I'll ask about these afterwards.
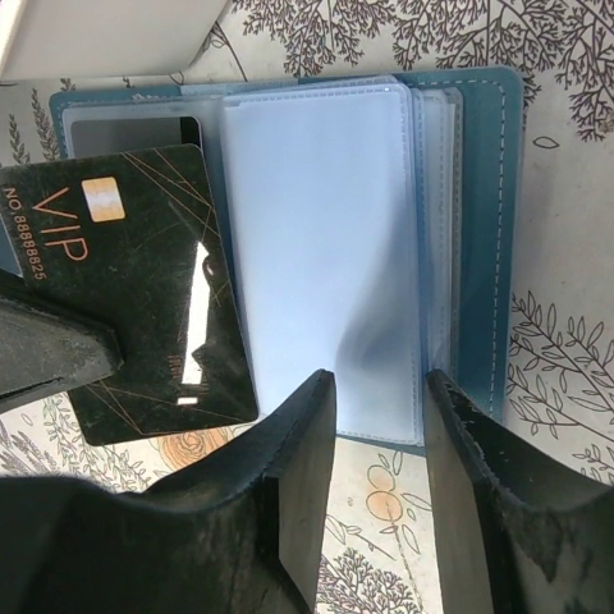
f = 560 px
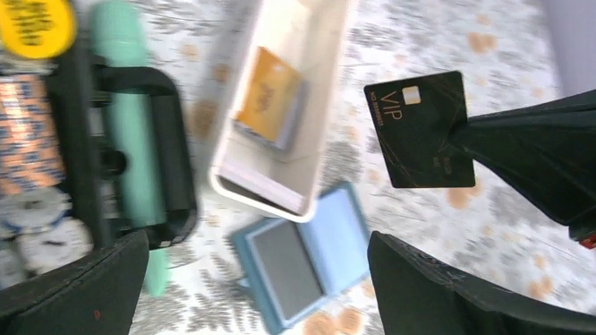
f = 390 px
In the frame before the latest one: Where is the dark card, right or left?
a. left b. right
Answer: a
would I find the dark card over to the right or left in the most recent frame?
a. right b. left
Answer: a
